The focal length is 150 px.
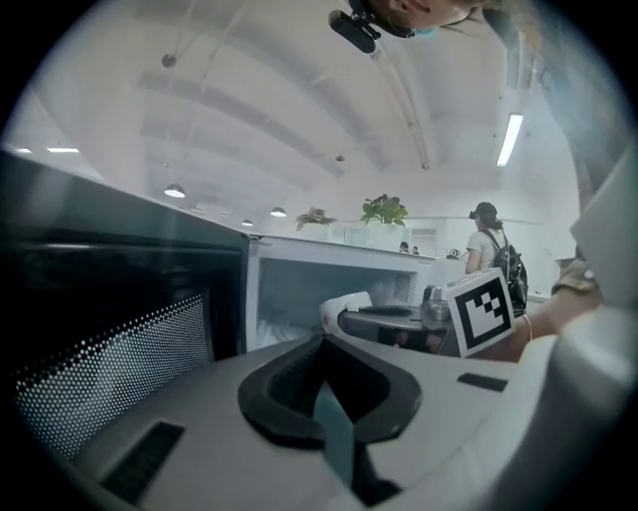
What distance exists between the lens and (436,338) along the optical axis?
0.118m

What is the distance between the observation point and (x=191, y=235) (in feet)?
0.257

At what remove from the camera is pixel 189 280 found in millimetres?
88

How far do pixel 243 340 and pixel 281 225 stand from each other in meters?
5.699

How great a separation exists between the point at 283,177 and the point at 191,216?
502.0 centimetres

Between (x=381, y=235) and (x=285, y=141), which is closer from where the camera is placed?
(x=381, y=235)

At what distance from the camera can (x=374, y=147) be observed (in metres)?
2.749

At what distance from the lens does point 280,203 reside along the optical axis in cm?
554.2

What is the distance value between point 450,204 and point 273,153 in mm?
4337

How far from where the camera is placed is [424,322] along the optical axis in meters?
0.129

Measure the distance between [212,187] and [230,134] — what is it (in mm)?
2300

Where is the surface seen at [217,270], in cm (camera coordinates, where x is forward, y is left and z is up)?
(11.9, 9.2, -1.1)

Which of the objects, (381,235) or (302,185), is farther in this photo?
(302,185)

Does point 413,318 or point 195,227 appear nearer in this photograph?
point 195,227

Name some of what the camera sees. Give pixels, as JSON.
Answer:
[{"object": "swung-out door", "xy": [111, 340]}]

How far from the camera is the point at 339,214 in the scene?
440.7cm

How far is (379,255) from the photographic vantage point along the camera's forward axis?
0.236 metres

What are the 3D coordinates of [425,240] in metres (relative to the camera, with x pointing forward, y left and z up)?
(3.114, -2.431, 0.425)
